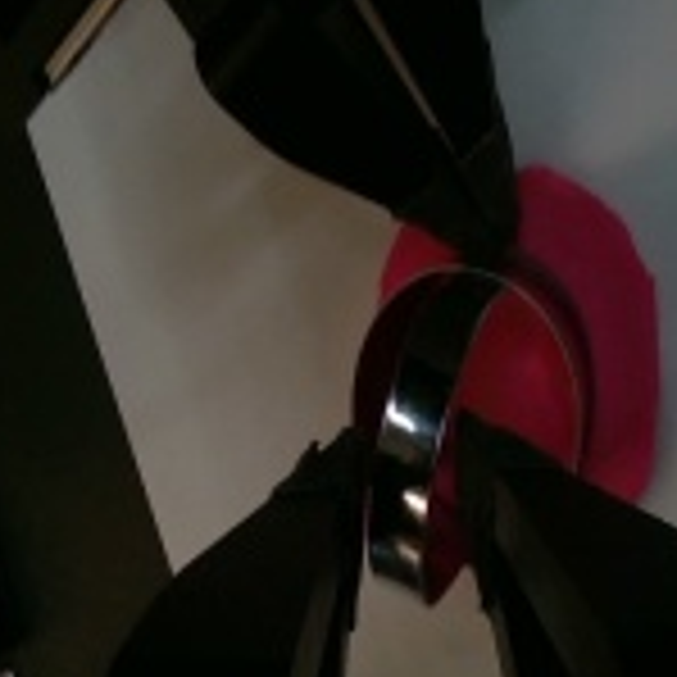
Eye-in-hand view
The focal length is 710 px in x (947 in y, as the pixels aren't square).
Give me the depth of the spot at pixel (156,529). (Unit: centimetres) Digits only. 27.0
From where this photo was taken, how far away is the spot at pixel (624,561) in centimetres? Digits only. 8.5
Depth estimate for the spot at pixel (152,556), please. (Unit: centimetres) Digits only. 27.3
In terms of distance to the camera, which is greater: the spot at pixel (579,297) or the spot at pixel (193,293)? spot at pixel (193,293)
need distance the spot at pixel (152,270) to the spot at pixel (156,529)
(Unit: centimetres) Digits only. 7.4
